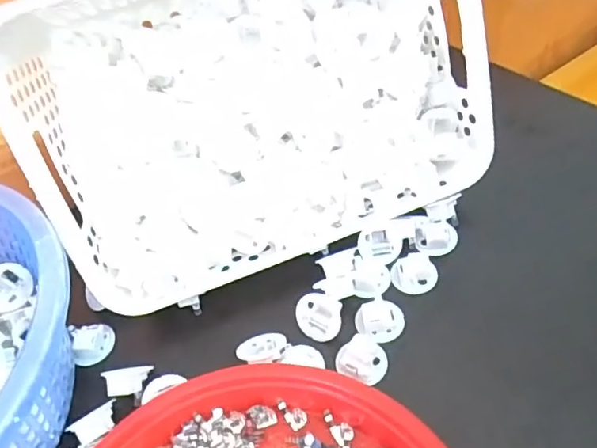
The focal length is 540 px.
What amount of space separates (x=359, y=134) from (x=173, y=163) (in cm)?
14.3

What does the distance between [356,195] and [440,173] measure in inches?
2.81

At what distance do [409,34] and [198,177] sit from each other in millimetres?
195

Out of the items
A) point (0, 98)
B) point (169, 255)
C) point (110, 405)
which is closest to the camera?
point (0, 98)

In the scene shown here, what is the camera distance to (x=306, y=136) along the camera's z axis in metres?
0.41

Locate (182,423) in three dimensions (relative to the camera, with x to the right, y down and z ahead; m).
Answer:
(-0.072, 0.123, 0.333)

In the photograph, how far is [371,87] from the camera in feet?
1.35

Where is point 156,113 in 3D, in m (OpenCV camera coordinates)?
(-0.106, -0.083, 0.403)

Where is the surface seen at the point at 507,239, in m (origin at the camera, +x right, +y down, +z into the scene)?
(0.159, 0.012, 0.409)

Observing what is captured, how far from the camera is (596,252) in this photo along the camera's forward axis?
38.9 cm

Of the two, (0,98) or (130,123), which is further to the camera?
(130,123)

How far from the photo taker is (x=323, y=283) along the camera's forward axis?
1.243 feet

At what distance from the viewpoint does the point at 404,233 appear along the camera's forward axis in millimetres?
412

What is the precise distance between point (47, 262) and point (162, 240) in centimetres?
9.2

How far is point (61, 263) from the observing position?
12.26 inches

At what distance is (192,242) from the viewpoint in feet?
1.28

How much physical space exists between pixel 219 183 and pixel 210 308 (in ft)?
0.33

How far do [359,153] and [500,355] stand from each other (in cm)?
17.5

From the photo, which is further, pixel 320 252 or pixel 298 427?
pixel 320 252

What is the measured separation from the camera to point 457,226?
0.42m

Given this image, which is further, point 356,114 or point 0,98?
point 356,114

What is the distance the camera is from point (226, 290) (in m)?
0.43

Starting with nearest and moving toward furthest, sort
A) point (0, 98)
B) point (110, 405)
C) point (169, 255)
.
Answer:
point (0, 98)
point (110, 405)
point (169, 255)
